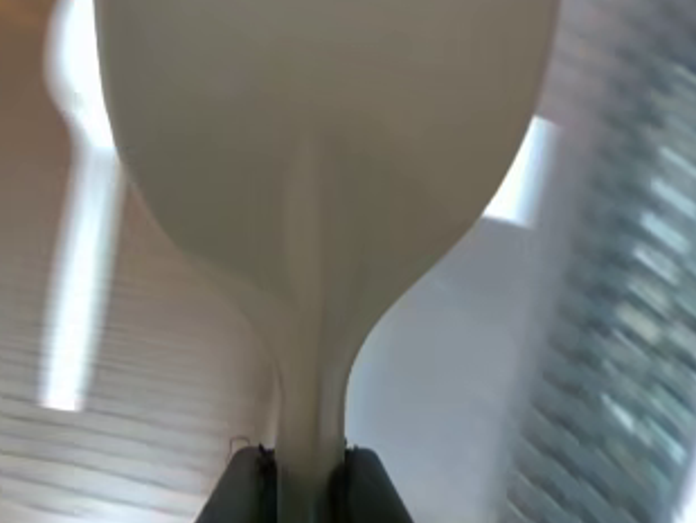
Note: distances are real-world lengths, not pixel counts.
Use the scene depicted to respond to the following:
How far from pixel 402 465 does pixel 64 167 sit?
183 millimetres

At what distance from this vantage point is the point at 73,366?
271 millimetres

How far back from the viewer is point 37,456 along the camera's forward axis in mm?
272

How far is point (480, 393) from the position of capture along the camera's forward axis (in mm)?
321

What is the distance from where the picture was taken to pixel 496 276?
12.39 inches

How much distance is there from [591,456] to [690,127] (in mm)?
153

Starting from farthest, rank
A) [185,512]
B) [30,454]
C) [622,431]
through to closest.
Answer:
[622,431] > [185,512] > [30,454]

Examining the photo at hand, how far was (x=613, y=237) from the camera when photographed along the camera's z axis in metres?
0.33

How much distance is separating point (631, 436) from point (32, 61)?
0.986 feet

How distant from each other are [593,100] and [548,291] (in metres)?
0.08

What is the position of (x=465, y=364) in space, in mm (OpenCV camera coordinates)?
(49, 43, 317)

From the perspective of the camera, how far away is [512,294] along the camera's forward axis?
1.044ft

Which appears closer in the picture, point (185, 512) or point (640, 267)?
point (185, 512)

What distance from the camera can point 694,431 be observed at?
0.36 m

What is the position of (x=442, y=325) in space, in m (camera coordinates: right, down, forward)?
(0.039, 0.026, 0.311)

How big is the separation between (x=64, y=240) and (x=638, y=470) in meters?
0.27

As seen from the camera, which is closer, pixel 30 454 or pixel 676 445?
pixel 30 454

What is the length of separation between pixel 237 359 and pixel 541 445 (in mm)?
142

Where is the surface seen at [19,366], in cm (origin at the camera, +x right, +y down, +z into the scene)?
(-12.3, 3.9, 26.5)

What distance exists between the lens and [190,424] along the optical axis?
11.33 inches

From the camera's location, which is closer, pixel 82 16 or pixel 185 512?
pixel 82 16

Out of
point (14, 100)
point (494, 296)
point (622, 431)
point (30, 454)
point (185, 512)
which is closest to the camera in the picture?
point (14, 100)

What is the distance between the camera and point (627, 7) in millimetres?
310
